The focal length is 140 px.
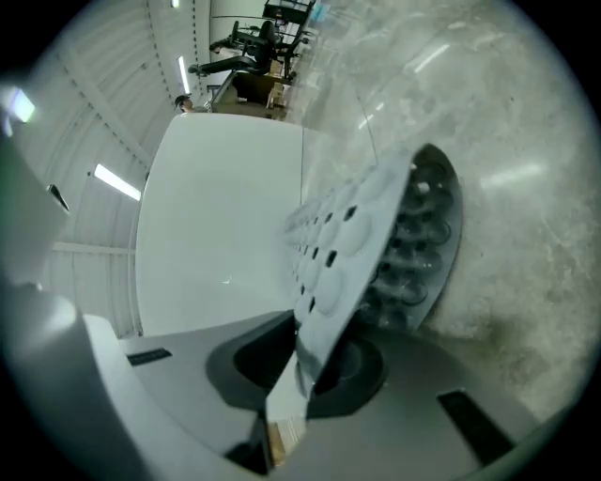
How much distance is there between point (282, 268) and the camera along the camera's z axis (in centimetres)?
47.2

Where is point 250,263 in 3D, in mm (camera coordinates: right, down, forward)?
(-168, 77, 437)

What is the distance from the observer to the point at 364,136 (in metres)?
0.190

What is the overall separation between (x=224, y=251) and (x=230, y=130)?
0.464 meters

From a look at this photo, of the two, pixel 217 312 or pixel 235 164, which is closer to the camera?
pixel 217 312

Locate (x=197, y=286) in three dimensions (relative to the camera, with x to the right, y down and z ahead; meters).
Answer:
(-0.327, 0.145, 0.372)

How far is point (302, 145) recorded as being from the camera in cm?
52.9

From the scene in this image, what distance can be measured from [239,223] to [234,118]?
1.470 ft

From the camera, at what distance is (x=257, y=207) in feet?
1.497

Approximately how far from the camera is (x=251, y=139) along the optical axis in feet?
1.514

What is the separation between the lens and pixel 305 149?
0.491m

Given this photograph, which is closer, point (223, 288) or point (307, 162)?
point (223, 288)

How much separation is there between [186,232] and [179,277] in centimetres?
14.3

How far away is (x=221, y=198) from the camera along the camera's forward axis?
41.5cm

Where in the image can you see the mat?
[357,235]

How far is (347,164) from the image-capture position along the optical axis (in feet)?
0.779

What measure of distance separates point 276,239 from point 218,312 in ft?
1.018

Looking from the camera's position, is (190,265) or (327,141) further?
(190,265)
